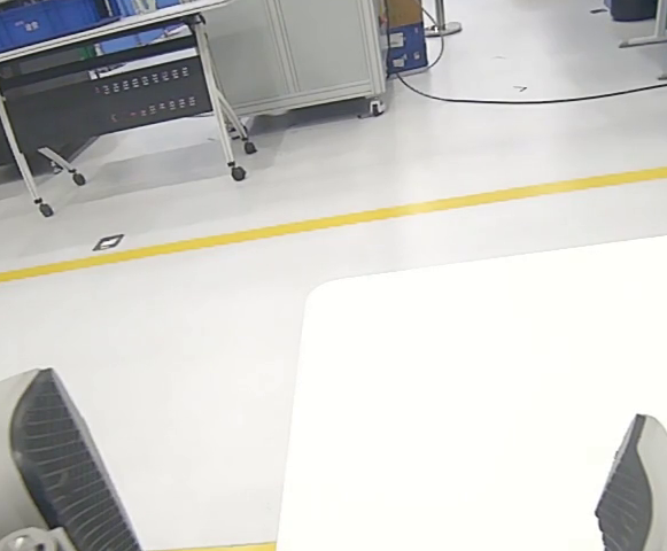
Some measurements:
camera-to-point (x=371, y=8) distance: 10.2 feet
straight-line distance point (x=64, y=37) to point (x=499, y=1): 11.9 feet
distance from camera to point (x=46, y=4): 8.9 feet
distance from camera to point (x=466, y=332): 1.4 feet
